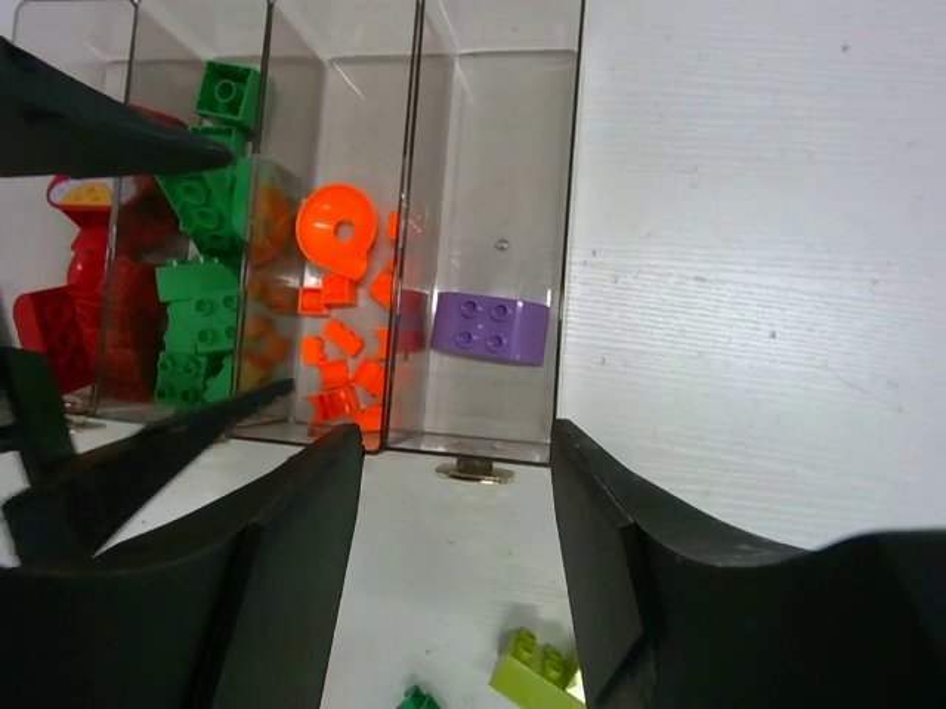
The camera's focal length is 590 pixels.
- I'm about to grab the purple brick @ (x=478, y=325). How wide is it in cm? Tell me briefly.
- The purple brick @ (x=478, y=325): about 3.1 centimetres.
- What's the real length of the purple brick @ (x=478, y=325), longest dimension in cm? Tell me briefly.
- Somewhere around 5.9 centimetres.
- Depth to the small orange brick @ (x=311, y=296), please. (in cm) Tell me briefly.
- It's 33.8 centimetres away.
